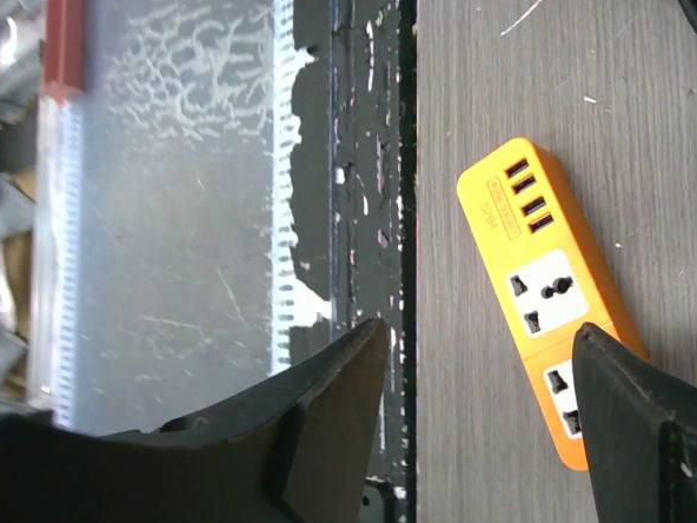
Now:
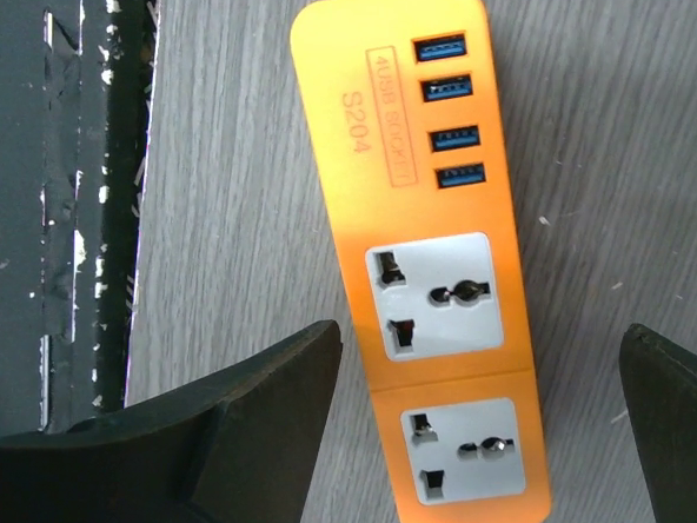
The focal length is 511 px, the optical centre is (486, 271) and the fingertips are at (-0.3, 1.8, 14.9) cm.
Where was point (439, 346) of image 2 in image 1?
[553, 323]
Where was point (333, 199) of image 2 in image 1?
[485, 256]
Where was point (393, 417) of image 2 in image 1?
[539, 375]
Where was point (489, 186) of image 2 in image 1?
[556, 223]
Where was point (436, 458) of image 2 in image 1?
[570, 402]
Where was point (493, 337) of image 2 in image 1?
[582, 309]
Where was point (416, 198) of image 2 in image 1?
[522, 242]
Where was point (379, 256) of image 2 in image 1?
[513, 279]
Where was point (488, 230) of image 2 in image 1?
[562, 246]
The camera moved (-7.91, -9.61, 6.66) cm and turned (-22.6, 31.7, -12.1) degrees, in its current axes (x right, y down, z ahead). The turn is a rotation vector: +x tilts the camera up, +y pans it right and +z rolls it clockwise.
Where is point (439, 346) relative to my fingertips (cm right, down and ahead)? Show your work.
Match in image 1: (553, 323)
Lens distortion: small
With the camera's turn undone = (553, 323) rotated by (22.6, -31.7, 12.1) degrees = (260, 89)
Shift in y = 89 - 346 = -257 px
Pixels from centre = 89 - 271 = -182 px
Depth = (focal length * move down - pixels from centre * move ahead) / shift = (511 * (-9.61) - (-182) * 6.66) / (-257) = (-4910.71 - (-1212.12)) / (-257) = -3698.59 / (-257) = 14.4 cm
Right of the camera = (x - centre x) * depth / focal length = (439 - 486) * 14.4 / 511 = -1.3 cm
Down from the camera = (y - centre y) * depth / focal length = (346 - 271) * 14.4 / 511 = 2.1 cm
Offset = (right, down, depth) - fingertips = (-1.3, 2.1, 14.4) - (-0.3, 1.8, 14.9) = (-1.0, 0.3, -0.5) cm
Between the fingers? yes
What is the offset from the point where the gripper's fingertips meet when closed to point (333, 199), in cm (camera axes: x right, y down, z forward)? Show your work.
Match in image 1: (485, 256)
Lens distortion: small
With the camera's turn undone = (485, 256) rotated by (22.6, -31.7, 12.1) degrees = (180, -25)
Shift in y = -25 - 199 = -224 px
Pixels from centre = -25 - 271 = -296 px
Depth = (focal length * move down - pixels from centre * move ahead) / shift = (511 * (-9.61) - (-296) * 6.66) / (-224) = (-4910.71 - (-1971.36)) / (-224) = -2939.35 / (-224) = 13.1 cm
Right of the camera = (x - centre x) * depth / focal length = (333 - 486) * 13.1 / 511 = -3.9 cm
Down from the camera = (y - centre y) * depth / focal length = (199 - 271) * 13.1 / 511 = -1.8 cm
Offset = (right, down, depth) - fingertips = (-3.9, -1.8, 13.1) - (-0.3, 1.8, 14.9) = (-3.6, -3.6, -1.8) cm
Between the fingers? no
